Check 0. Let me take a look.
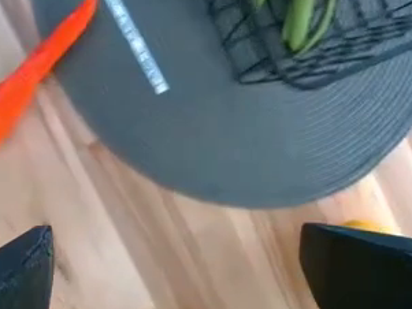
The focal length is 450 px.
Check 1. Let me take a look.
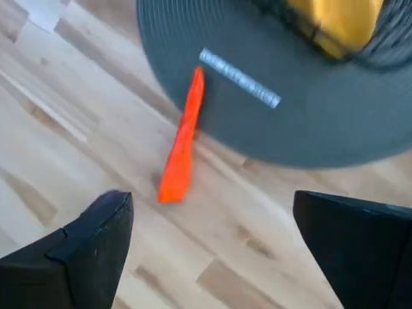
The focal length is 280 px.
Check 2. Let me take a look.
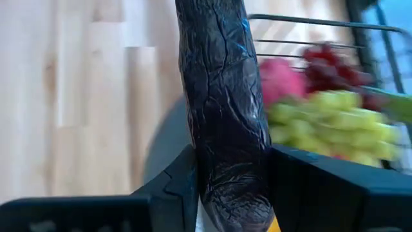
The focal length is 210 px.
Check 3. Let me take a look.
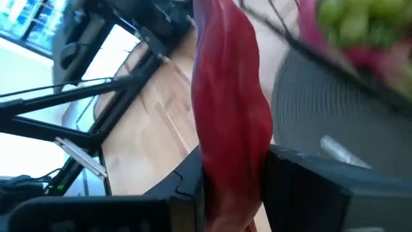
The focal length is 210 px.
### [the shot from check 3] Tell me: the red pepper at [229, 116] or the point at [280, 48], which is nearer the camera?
the red pepper at [229, 116]

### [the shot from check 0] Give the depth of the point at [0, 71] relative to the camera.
Approximately 32.4 centimeters.

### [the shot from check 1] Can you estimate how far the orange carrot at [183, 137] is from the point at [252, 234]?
roughly 13.3 centimeters

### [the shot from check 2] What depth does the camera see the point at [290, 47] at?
36.7 centimeters, roughly.

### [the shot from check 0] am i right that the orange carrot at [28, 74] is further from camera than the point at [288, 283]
no

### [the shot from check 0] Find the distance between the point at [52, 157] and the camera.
Depth: 33.4 centimeters.

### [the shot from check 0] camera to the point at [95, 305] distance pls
34.2 centimeters.

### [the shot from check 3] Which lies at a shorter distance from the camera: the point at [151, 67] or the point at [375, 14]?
The point at [375, 14] is closer.

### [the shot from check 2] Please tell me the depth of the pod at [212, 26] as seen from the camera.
It's 7.5 centimeters away.

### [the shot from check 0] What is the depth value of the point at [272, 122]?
It's roughly 39.0 centimeters from the lens.

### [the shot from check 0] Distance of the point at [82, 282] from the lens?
It's 33.9 centimeters away.

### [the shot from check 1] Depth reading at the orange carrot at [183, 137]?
About 29.2 centimeters from the camera.

